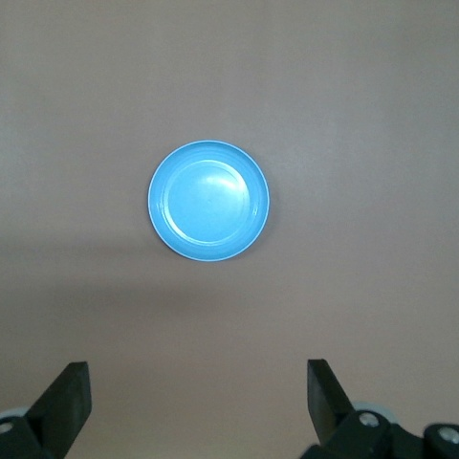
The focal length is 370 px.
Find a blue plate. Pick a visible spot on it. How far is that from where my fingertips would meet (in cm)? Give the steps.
Where the fingertips would meet: at (199, 365), depth ≈ 16.4 cm
Blue plate: at (207, 198), depth ≈ 62.2 cm
Forward = object depth - fingertip depth = 62.2 - 16.4 = 45.8 cm
Right of the fingertips ≈ -1.6 cm
Down from the fingertips ≈ -11.4 cm
Distance = sqrt(forward^2 + right^2 + down^2) = sqrt(45.8^2 + (-1.6)^2 + (-11.4)^2) = 47.2 cm
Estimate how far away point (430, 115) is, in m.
0.613
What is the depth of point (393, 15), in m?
0.599
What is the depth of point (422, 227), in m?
0.631
